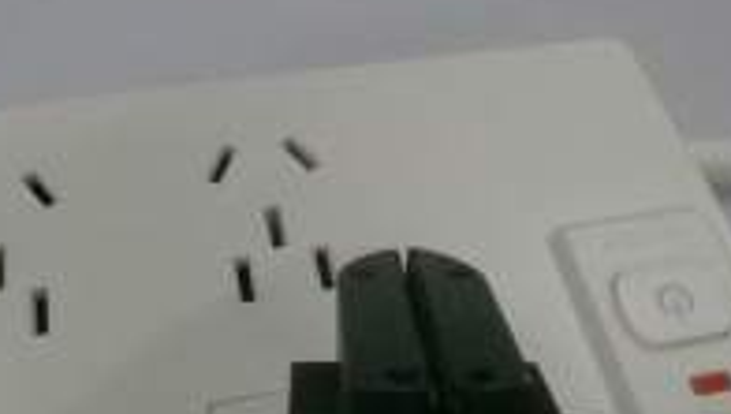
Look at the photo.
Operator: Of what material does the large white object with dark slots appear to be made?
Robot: Smooth white plastic
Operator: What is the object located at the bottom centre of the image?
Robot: It is the black two-fingered gripper of the device carrying the camera.
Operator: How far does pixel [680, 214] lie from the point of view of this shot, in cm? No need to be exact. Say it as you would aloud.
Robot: fourteen centimetres
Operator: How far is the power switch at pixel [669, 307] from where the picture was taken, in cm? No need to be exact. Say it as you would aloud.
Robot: thirteen centimetres
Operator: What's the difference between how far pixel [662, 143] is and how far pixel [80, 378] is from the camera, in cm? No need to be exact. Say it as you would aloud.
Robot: four centimetres
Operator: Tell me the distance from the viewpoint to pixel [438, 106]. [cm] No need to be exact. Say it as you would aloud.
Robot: fifteen centimetres
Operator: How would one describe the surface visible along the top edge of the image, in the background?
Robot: A plain, pale greyish surface
